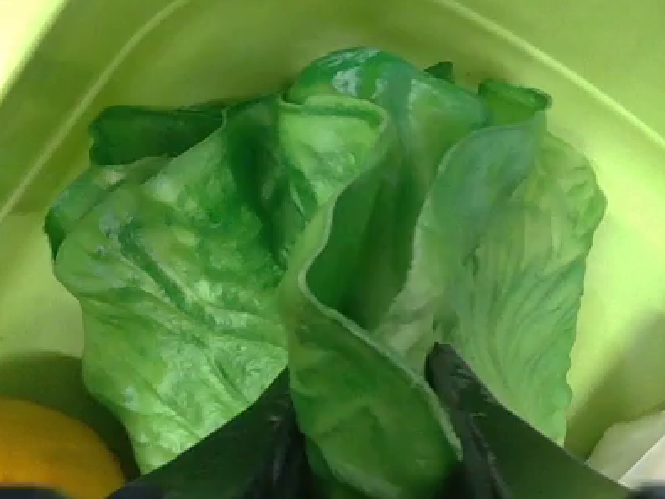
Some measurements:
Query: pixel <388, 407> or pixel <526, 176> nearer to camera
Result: Pixel <388, 407>
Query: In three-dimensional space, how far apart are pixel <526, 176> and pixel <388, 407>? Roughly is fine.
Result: 7 centimeters
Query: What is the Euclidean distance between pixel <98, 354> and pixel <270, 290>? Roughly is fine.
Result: 4 centimeters
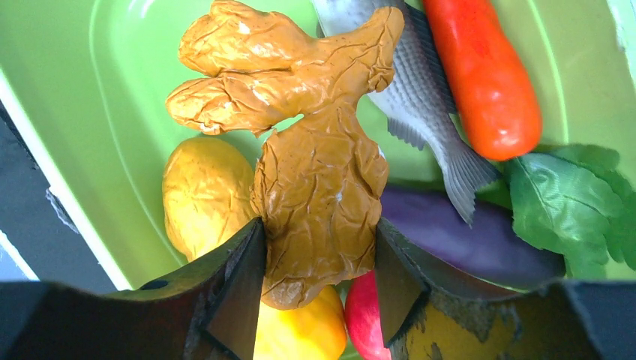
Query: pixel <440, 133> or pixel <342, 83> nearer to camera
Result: Pixel <342, 83>
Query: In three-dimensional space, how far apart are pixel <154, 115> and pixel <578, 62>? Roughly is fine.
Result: 27 centimeters
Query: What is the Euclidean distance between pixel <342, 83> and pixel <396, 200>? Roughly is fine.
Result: 10 centimeters
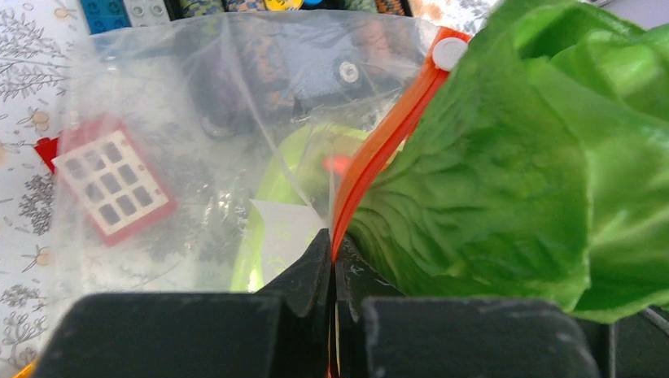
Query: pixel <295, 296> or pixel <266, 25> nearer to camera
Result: Pixel <295, 296>
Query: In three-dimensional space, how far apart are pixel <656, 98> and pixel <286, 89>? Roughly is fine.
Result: 32 centimeters
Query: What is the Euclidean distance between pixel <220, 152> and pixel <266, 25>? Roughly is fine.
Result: 14 centimeters
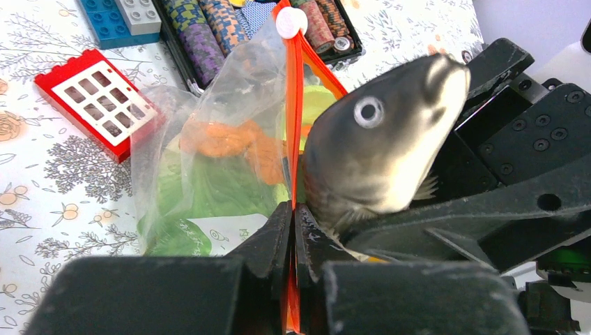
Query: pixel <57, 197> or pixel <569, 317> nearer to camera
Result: Pixel <57, 197>
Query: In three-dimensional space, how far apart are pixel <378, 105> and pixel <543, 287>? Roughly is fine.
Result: 52 centimeters
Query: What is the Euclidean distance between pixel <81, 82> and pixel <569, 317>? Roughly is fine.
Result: 65 centimeters
